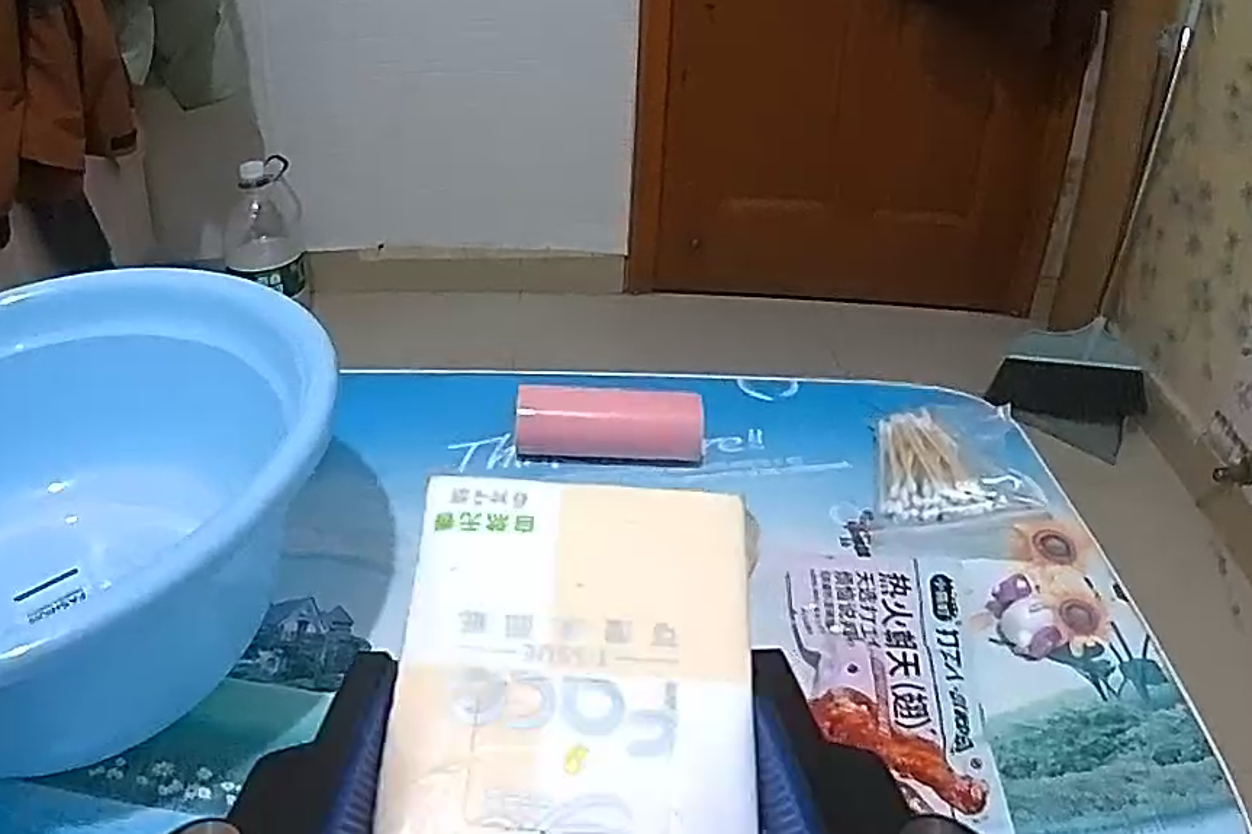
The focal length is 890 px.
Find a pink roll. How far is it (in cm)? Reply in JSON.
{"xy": [607, 422], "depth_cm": 40.5}
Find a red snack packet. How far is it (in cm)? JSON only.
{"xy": [911, 676], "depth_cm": 29.9}
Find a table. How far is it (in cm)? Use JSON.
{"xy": [1071, 821], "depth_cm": 24.7}
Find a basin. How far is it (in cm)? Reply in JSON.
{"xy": [26, 517], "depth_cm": 35.5}
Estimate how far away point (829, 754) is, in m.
0.09
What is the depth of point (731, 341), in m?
1.63
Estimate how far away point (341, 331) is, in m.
1.63
